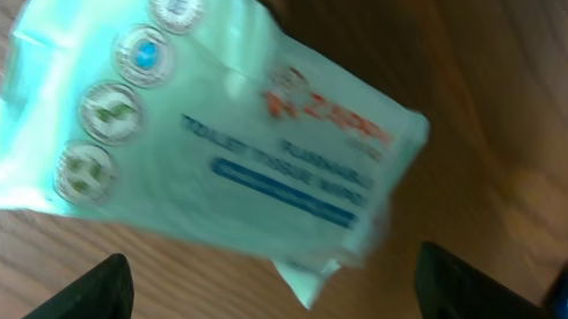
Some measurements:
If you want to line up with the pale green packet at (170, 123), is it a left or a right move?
left

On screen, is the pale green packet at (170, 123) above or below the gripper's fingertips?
above

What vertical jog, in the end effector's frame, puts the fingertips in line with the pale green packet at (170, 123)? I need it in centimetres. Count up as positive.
3.7

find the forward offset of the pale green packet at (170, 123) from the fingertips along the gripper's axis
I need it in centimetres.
1.5

